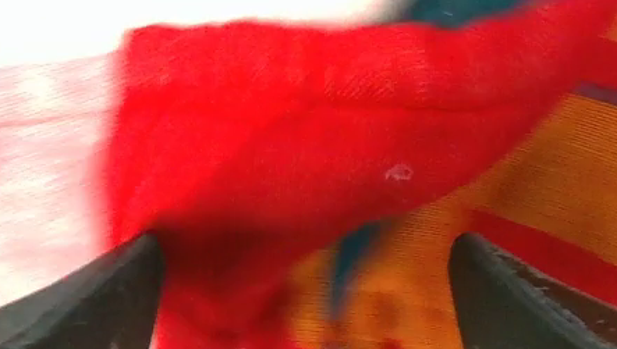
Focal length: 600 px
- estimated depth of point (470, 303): 5.1 inches.
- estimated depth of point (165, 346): 6.2 inches.
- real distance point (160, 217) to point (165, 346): 1.4 inches.
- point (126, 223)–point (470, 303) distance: 3.3 inches.
